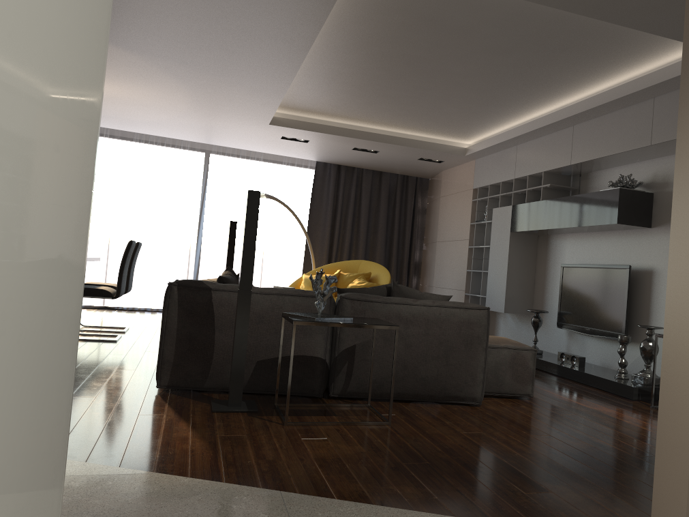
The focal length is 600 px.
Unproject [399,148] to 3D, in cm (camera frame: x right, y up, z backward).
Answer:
(72, 145, -786)

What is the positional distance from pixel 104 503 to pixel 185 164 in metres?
7.71

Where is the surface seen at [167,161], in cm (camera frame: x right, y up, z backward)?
(-260, 144, -920)

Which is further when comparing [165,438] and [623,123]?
[623,123]

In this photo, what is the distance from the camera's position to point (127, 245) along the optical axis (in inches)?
234

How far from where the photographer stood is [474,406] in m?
4.00

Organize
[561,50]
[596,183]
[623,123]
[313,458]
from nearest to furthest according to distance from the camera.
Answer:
1. [313,458]
2. [561,50]
3. [623,123]
4. [596,183]

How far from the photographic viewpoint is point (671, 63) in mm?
4447

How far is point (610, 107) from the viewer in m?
5.14

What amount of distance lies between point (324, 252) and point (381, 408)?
19.5ft

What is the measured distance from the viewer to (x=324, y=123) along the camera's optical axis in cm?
757

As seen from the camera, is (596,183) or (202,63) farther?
(596,183)

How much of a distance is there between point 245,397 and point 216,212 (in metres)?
6.00

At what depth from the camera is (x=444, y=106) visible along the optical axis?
20.8ft

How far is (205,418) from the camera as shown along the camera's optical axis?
10.9ft

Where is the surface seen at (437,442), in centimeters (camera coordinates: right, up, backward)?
(48, -96, -309)

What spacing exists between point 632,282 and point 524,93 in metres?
2.06

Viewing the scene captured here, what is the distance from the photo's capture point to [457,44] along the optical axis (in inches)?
182

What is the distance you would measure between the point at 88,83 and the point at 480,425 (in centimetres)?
302

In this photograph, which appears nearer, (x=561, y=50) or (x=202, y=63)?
(x=561, y=50)

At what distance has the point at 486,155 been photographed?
7.69 metres

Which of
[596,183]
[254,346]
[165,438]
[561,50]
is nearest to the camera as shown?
[165,438]

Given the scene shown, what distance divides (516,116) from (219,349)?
4287 mm
